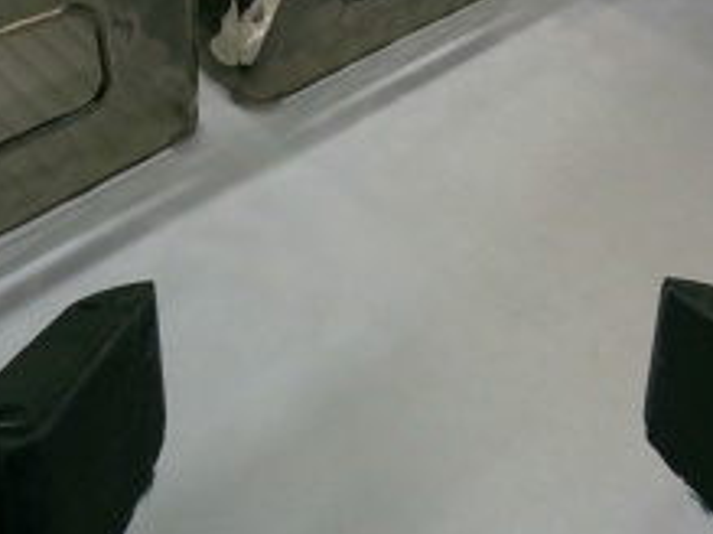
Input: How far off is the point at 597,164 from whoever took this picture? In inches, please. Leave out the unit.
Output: 9.9
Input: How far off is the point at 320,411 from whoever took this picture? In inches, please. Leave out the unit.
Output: 7.0
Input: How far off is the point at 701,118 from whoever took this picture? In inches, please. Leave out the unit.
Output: 10.9
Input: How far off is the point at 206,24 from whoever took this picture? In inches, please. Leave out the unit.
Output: 8.9
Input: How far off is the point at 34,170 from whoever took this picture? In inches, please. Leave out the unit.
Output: 7.2
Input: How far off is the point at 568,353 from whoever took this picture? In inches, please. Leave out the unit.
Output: 7.9
